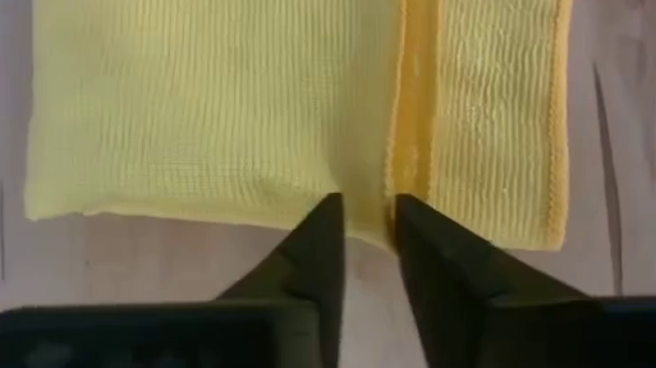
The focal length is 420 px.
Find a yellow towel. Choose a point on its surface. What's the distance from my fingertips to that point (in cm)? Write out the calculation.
Where the fingertips would meet: pixel (379, 212), depth ≈ 10.9 cm
Yellow towel: pixel (292, 56), depth ≈ 12.8 cm
Ahead = object depth - fingertip depth = 12.8 - 10.9 = 1.9 cm
Right of the fingertips ≈ -2.5 cm
Down from the fingertips ≈ -4.5 cm
Total distance = sqrt(ahead^2 + right^2 + down^2) = sqrt(1.9^2 + (-2.5)^2 + (-4.5)^2) = 5.5 cm
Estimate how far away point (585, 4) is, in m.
0.132
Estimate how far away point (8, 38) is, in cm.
15.3
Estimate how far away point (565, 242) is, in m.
0.130
